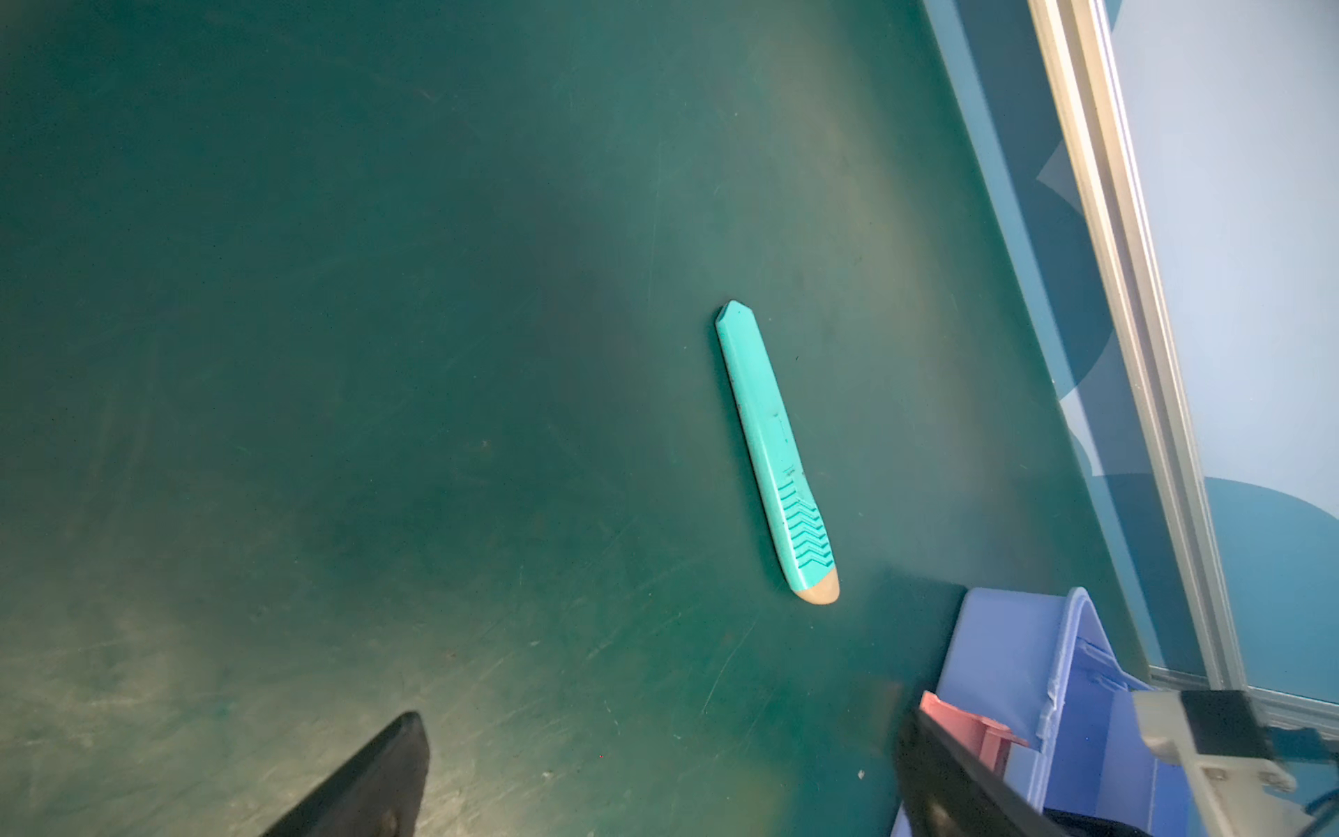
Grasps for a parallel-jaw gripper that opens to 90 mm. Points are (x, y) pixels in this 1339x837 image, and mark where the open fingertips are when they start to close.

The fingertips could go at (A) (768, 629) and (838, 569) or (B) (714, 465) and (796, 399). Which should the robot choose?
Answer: B

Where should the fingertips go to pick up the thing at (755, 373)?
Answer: [[724, 495], [800, 421]]

